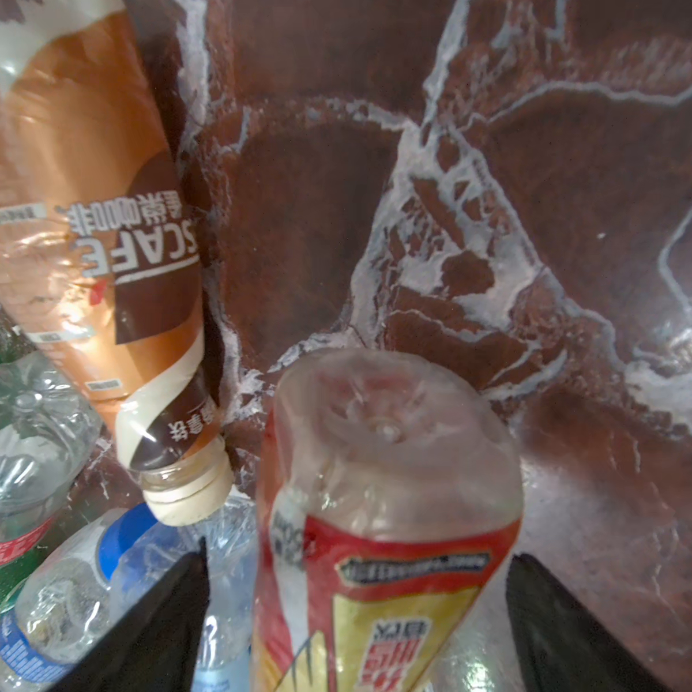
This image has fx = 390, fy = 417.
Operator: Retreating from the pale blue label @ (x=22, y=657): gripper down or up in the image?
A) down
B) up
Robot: B
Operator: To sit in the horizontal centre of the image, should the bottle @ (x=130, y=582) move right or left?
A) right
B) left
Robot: A
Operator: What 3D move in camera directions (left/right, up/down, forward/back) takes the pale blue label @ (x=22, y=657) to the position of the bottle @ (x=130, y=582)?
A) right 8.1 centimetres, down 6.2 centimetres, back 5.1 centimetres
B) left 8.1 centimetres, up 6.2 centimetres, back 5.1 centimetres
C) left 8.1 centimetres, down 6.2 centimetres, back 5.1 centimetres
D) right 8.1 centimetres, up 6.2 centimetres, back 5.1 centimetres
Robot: D
